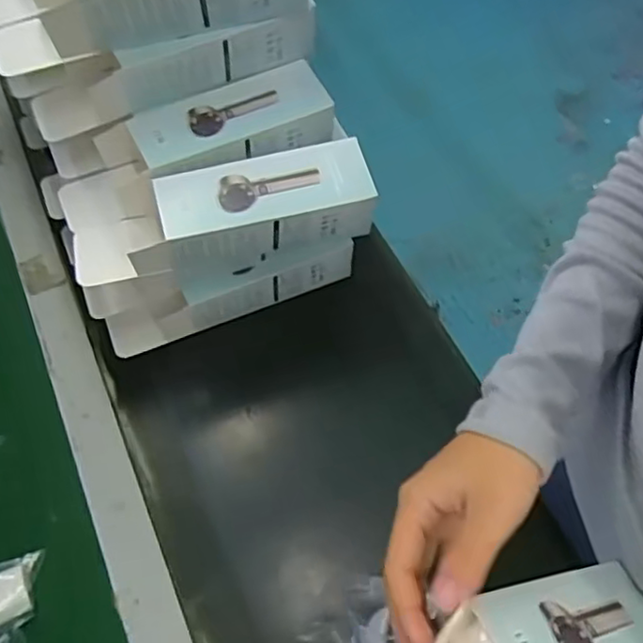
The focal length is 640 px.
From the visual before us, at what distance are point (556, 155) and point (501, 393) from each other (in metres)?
1.75

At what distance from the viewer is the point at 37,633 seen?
51.1cm

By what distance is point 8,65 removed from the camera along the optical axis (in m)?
0.47

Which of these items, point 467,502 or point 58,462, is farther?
point 58,462

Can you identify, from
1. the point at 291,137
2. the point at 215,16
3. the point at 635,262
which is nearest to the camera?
the point at 635,262

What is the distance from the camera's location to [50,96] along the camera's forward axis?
542 millimetres

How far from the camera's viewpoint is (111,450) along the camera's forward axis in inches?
22.27

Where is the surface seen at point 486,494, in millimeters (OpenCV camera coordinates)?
(83, 85, 319)

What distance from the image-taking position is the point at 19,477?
22.01 inches

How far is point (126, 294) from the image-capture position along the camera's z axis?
1.841ft

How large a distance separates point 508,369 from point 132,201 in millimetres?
346

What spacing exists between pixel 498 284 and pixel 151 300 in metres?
1.13

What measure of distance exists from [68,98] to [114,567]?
1.239 ft

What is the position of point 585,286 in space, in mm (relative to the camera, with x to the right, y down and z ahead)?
(153, -20, 358)

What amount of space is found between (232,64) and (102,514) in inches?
14.92

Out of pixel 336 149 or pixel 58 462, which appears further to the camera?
pixel 58 462

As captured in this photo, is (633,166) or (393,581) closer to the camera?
(393,581)

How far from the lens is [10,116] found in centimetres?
75.6

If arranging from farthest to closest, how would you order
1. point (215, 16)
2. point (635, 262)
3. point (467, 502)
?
point (215, 16) > point (635, 262) > point (467, 502)

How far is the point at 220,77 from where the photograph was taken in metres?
0.53

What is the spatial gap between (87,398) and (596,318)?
43.5 cm

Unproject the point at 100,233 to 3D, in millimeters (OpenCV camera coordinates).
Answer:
(-180, -74, 538)

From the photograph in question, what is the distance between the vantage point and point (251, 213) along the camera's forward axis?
474 mm
